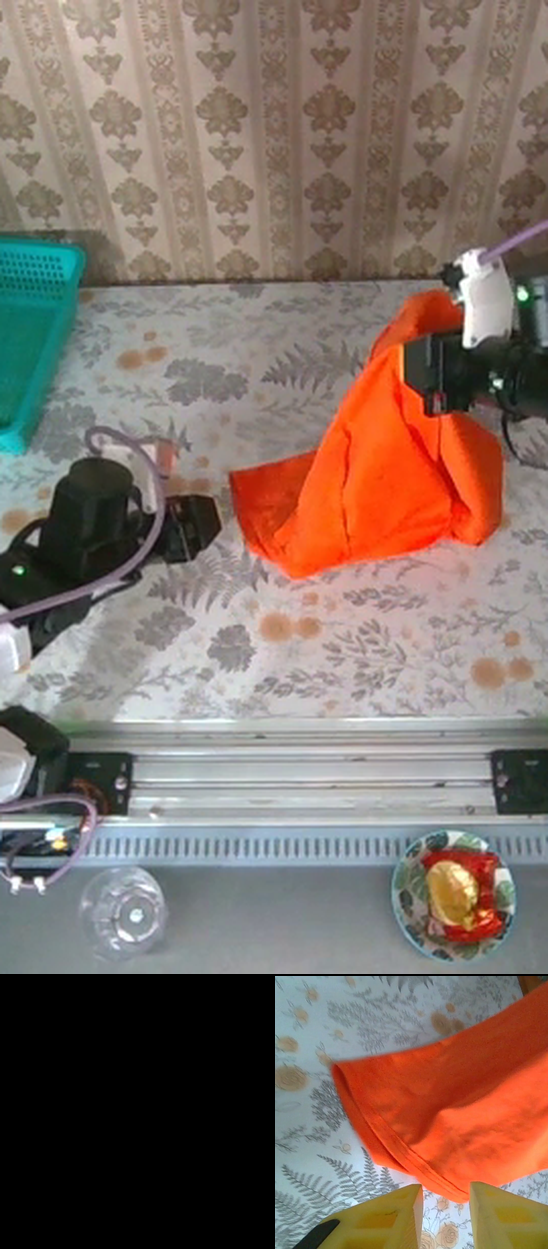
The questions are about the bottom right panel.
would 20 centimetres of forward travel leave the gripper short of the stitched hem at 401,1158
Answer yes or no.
no
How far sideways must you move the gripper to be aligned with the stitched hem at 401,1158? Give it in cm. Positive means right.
-4.9
